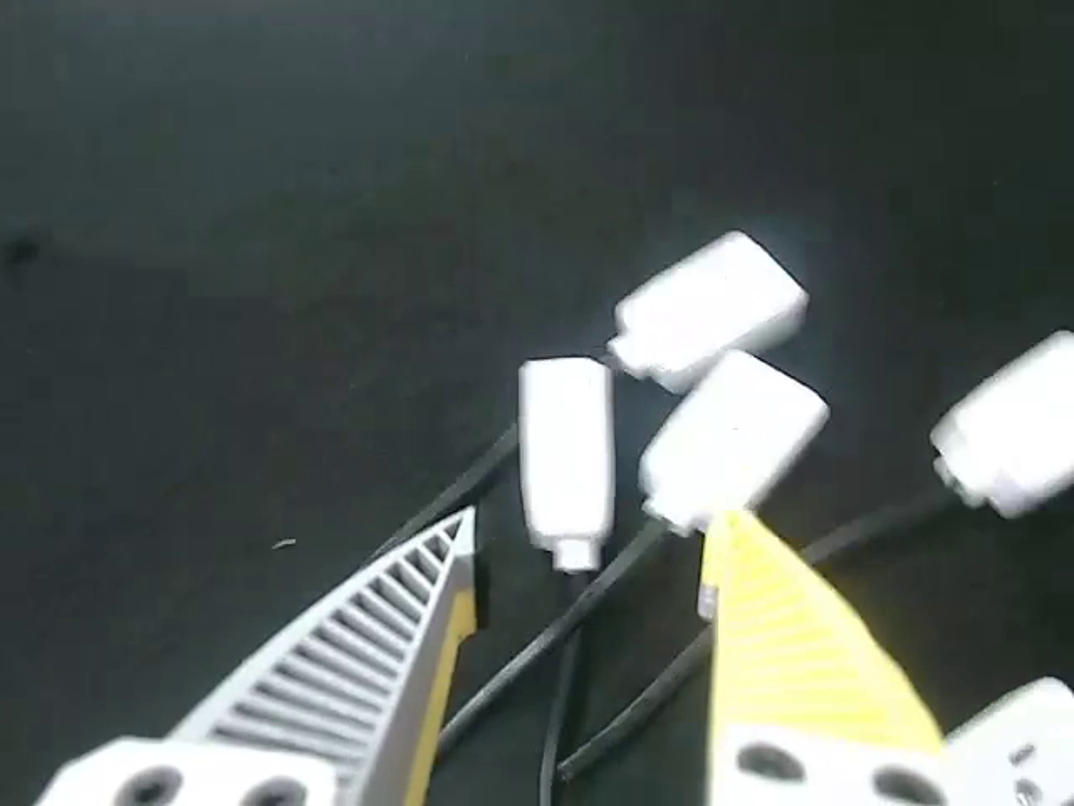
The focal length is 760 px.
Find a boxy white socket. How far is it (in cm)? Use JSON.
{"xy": [566, 444], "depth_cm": 20.5}
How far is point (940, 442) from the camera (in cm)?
22.5
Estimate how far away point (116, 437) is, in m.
0.249
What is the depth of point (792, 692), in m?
0.085
